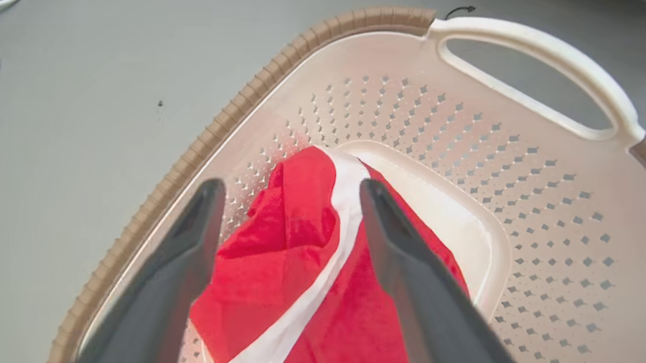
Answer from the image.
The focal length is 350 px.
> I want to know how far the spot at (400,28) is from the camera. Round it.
approximately 0.20 m
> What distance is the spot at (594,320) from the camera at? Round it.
approximately 0.20 m
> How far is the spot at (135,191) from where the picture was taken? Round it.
approximately 0.35 m
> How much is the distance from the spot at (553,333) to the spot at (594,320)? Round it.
approximately 0.03 m
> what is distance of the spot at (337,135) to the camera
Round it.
approximately 0.29 m
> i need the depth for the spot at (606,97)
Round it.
approximately 0.17 m
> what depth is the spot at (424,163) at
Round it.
approximately 0.31 m
